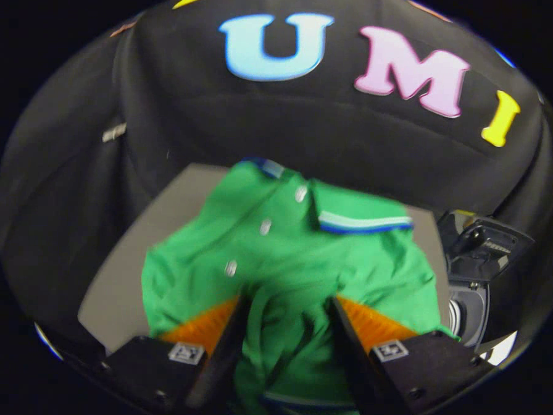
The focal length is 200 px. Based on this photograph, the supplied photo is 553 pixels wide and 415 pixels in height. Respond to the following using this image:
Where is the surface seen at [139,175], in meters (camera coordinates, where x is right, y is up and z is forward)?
(-0.682, 0.189, 0.795)

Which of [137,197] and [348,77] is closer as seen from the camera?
[348,77]

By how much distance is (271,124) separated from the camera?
662 millimetres

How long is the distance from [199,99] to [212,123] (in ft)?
0.439

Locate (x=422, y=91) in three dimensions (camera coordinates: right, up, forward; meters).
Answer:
(0.474, 0.460, 0.405)

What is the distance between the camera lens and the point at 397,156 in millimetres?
634

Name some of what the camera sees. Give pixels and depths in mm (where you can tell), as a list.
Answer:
- grey tabletop (137, 279)
- green polo shirt (285, 247)
- washing machine (474, 279)
- black cloth booth wall (273, 125): 665 mm

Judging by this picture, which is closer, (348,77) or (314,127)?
(348,77)

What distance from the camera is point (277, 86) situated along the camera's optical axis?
541 millimetres

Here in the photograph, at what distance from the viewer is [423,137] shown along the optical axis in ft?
1.759

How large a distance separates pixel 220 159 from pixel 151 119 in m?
0.406

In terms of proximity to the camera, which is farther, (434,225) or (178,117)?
(178,117)

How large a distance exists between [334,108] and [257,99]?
266 mm

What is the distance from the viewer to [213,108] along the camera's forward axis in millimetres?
633

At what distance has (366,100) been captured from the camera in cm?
51.2

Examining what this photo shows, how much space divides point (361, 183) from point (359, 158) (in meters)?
0.135

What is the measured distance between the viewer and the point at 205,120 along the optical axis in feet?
2.233

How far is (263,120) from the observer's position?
0.653 m
